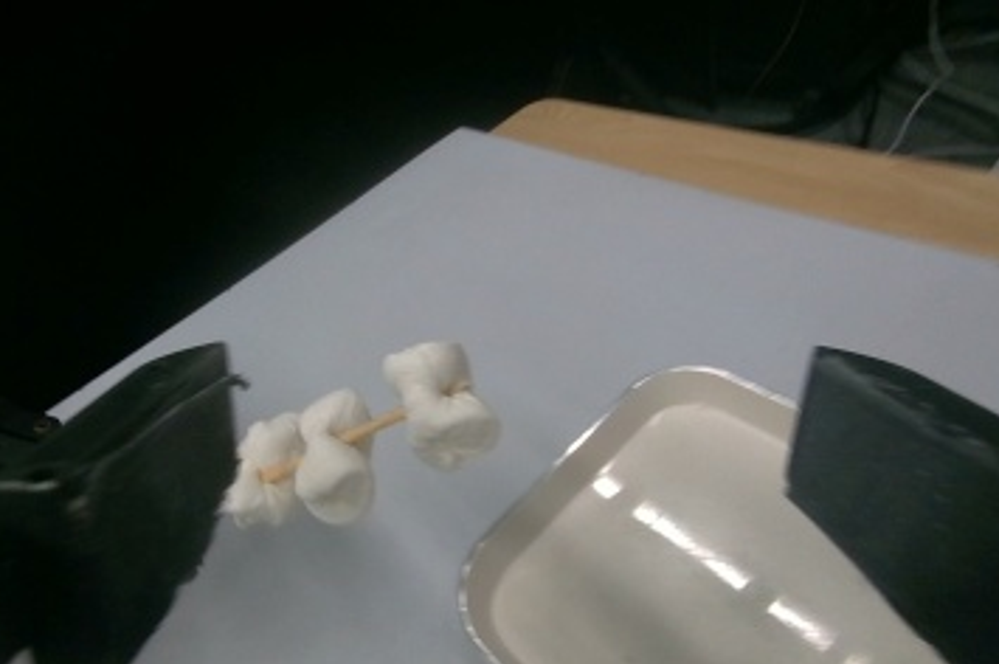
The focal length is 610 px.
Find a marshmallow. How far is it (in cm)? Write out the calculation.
Position in the image: (336, 482)
Edge pixels: (334, 392), (334, 524)
Size in pixels = 524 − 392 = 132 px
Real size ≈ 3.2 cm
Distance from the camera = focal length × real size ÷ size in pixels = 610 × 3.2 ÷ 132 = 14.8 cm
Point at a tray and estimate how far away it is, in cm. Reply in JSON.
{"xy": [654, 569], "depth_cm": 22.8}
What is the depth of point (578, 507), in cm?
25.6
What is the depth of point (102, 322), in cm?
75.9
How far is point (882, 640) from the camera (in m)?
0.191
